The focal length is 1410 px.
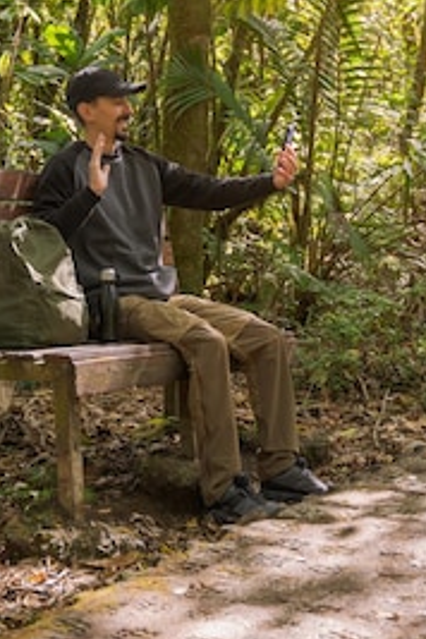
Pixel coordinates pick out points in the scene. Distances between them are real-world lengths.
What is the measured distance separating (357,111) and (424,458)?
2.72 metres

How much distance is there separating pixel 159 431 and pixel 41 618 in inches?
90.8

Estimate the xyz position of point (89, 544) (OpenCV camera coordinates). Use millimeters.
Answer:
(-371, 674, 4246)

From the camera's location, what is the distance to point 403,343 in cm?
715

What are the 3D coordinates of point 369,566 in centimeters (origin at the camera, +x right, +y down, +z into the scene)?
(45, 70, 408)

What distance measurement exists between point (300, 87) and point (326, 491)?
3293 mm

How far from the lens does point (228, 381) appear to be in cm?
479

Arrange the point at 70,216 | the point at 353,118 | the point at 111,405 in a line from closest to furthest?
the point at 70,216 < the point at 111,405 < the point at 353,118

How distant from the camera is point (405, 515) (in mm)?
4677

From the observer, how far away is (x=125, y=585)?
150 inches

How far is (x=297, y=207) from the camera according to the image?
25.9 feet

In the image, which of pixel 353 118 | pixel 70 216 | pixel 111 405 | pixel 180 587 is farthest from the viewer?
pixel 353 118

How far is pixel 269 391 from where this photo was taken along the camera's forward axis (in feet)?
16.5

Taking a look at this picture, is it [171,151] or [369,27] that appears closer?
[171,151]

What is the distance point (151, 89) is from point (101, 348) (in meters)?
3.38

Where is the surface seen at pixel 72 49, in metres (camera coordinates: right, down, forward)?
(-0.74, -1.42, 7.32)

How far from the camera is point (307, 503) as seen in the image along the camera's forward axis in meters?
4.89

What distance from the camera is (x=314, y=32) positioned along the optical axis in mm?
7593

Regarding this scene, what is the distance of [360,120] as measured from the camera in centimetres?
767

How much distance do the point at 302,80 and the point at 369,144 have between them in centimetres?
130

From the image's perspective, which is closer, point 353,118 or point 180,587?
point 180,587

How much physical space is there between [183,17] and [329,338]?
5.79 ft
